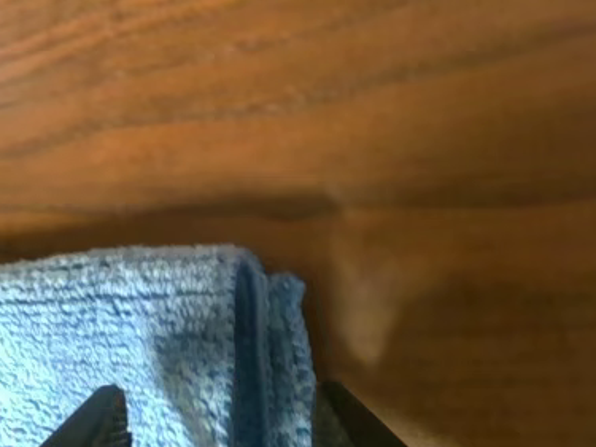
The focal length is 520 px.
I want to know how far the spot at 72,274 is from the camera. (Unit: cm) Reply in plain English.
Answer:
The depth is 10.5 cm.
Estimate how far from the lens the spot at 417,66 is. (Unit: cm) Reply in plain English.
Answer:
It's about 11.3 cm away.
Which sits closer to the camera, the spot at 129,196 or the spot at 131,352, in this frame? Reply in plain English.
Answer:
That would be the spot at 131,352.
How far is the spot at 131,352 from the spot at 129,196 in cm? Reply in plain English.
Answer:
It's about 4.8 cm.
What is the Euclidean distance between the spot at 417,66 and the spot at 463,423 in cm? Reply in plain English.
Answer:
Approximately 7.2 cm.
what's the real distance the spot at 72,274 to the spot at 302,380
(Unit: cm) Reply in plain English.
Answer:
The distance is about 5.4 cm.
